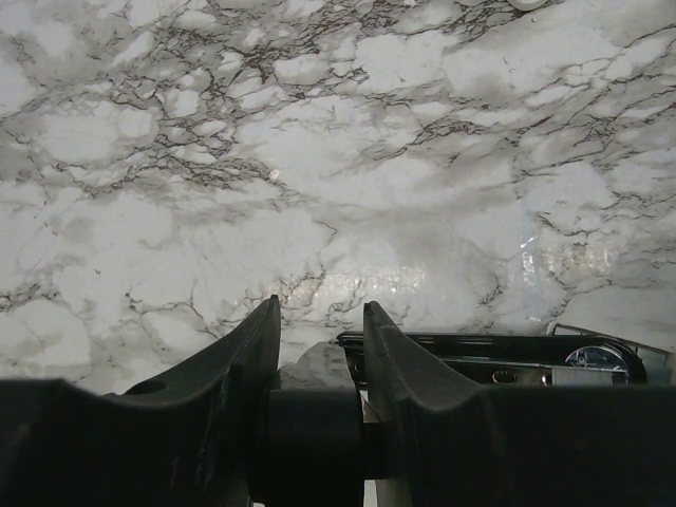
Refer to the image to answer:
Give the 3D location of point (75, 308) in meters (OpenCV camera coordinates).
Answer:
(-0.196, 0.037, 0.303)

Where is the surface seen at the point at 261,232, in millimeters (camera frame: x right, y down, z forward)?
(-52, -17, 272)

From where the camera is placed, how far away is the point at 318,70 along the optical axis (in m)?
0.28

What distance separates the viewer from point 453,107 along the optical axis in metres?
0.25

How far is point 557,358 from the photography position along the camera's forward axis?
195 millimetres

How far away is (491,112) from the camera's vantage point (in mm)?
245

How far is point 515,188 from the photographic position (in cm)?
23.6

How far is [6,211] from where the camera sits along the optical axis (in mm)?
334

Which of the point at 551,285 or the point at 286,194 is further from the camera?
the point at 286,194

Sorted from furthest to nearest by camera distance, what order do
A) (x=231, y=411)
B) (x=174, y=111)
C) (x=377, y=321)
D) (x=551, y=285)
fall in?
(x=174, y=111) > (x=551, y=285) > (x=377, y=321) > (x=231, y=411)

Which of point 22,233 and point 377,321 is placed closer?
point 377,321

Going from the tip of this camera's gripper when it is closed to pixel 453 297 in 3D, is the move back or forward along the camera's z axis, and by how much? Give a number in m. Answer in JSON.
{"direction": "forward", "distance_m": 0.087}

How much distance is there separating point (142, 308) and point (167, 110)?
0.15m

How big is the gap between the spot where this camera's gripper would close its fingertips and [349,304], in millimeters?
103

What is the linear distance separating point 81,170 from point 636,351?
1.268 ft

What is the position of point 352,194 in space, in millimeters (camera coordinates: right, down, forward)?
(7, -40, 260)

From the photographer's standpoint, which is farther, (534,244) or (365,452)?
(534,244)

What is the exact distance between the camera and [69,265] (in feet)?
1.02

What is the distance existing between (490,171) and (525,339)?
0.10 metres

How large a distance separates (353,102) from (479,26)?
90mm

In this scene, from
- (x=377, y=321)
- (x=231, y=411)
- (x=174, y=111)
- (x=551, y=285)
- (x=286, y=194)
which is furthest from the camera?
(x=174, y=111)

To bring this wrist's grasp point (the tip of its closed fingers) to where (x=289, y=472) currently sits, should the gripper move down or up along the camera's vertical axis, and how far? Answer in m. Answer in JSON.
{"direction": "down", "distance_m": 0.029}

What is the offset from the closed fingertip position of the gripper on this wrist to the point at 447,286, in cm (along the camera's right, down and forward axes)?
(6.7, -0.3, 8.8)

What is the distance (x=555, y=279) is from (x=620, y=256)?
35 millimetres

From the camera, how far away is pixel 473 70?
252mm

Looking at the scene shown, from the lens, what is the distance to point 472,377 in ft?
0.67

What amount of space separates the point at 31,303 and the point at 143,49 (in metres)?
0.22
